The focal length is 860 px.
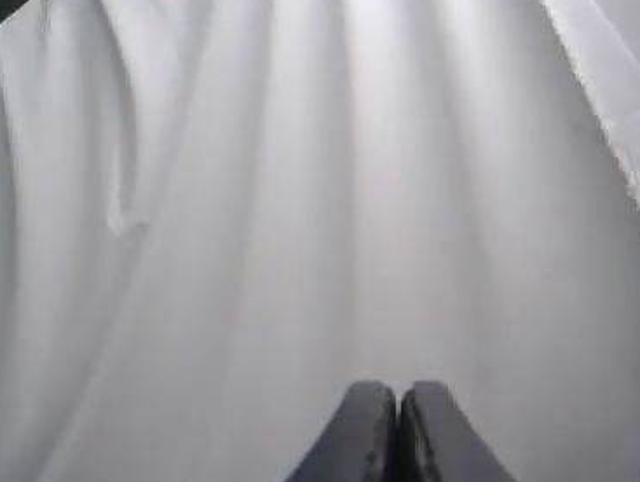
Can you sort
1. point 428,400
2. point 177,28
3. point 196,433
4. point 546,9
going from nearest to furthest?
point 428,400
point 546,9
point 177,28
point 196,433

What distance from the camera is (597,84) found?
2.650 ft

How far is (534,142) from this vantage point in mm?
820

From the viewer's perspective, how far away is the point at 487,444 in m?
0.948

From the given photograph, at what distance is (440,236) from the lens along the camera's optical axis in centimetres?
85.4

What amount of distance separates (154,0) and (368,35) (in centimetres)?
22.3

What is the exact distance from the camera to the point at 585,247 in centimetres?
86.0

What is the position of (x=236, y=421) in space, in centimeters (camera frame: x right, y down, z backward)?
(-9.1, 19.7, -95.0)

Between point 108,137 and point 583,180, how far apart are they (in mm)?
489

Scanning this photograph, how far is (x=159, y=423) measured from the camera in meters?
0.965

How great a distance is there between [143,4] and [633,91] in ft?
1.606

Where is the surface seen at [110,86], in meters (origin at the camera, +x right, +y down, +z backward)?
(-0.213, -0.158, -0.903)

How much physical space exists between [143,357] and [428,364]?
1.012 ft

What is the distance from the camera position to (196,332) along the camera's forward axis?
0.938 meters

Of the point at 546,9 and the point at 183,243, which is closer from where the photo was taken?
the point at 546,9

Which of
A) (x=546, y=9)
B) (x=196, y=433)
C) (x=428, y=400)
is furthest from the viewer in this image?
(x=196, y=433)

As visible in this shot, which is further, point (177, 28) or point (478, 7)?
point (177, 28)

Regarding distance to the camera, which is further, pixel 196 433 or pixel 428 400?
pixel 196 433

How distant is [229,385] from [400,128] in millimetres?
337

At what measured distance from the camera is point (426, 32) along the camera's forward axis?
2.640ft

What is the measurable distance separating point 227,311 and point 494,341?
0.284m

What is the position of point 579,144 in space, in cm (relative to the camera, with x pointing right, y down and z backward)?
(25.4, -9.5, -82.5)

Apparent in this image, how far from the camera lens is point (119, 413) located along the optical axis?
0.966 metres
